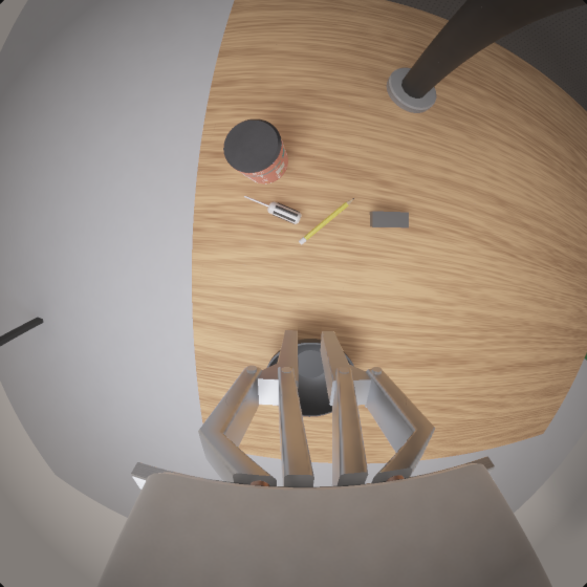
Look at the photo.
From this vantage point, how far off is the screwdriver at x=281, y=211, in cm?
38.1 cm
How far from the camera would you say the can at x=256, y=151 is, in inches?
10.9 in
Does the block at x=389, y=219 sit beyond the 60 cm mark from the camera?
nope
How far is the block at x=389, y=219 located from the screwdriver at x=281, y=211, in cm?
17.1 cm
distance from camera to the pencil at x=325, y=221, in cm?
39.4 cm
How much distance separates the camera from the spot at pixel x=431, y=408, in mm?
498 mm
